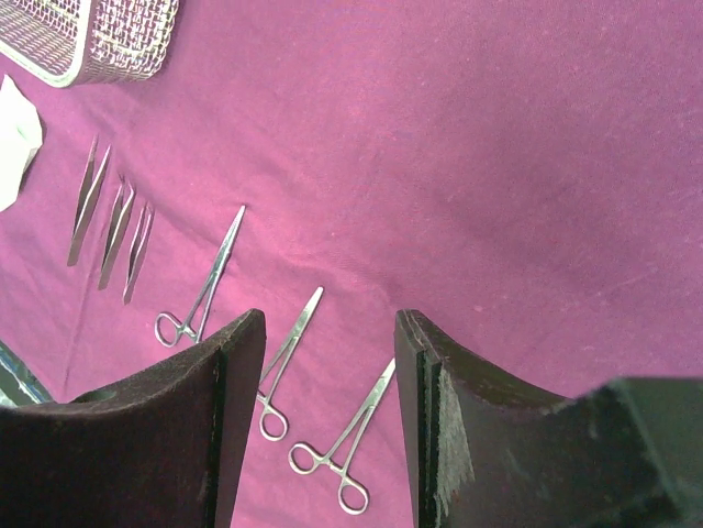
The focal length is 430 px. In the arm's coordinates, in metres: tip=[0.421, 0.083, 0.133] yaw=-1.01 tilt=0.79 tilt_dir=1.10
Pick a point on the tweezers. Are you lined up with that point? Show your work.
Tweezers: pixel (89, 193)
Where the gripper would land, going straight down: (424, 258)
Error right in the picture: about -0.291 m
Error up in the picture: about 0.029 m
Picture right, in the arm's axes = (cos(yaw), sin(yaw)) = (cos(-1.01), sin(-1.01)) = (0.532, -0.847)
Picture up, in the arm's axes = (-sin(yaw), cos(yaw)) = (0.847, 0.532)
Move = error right * picture right + error up * picture up = -0.291 * (0.532, -0.847) + 0.029 * (0.847, 0.532) = (-0.130, 0.262) m
New position = tip + move = (0.421, 0.083) + (-0.130, 0.262) = (0.291, 0.345) m
Distance to move = sqrt((-0.130)^2 + 0.262^2) = 0.292 m
Lined up (within 0.02 m)? 0.292 >= 0.02, so no
